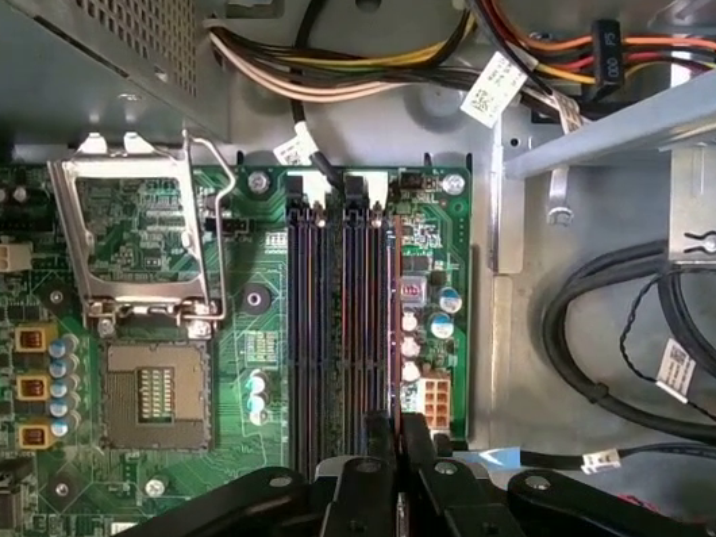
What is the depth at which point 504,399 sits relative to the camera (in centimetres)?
21.7

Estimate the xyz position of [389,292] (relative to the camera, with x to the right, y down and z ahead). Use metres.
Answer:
(0.012, 0.009, 0.195)

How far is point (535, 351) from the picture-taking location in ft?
0.71

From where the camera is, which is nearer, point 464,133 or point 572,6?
point 572,6

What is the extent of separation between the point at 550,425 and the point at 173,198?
17.3 centimetres

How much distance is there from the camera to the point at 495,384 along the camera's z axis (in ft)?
0.71

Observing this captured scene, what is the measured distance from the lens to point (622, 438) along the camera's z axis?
0.21 m

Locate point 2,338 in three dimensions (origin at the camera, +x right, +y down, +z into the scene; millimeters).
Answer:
(-134, 27, 200)

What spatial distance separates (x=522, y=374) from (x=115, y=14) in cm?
18.5

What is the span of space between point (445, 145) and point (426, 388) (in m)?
0.09

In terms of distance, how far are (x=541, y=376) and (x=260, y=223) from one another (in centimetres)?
12.7

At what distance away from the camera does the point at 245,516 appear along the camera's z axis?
0.10 metres

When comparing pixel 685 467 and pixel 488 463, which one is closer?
pixel 488 463

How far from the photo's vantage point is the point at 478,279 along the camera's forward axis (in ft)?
0.69

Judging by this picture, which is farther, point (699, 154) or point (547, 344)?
point (547, 344)

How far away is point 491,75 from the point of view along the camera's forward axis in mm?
168

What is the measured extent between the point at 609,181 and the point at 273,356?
0.15 m

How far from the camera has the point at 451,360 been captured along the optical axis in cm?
20.1

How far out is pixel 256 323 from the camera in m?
0.20

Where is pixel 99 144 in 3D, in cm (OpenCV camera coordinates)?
(-8.2, -3.9, 16.8)

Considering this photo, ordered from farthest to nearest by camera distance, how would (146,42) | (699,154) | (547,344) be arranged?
1. (547,344)
2. (699,154)
3. (146,42)

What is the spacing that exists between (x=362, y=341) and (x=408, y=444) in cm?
6.5

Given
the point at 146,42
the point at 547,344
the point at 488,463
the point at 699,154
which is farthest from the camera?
the point at 547,344
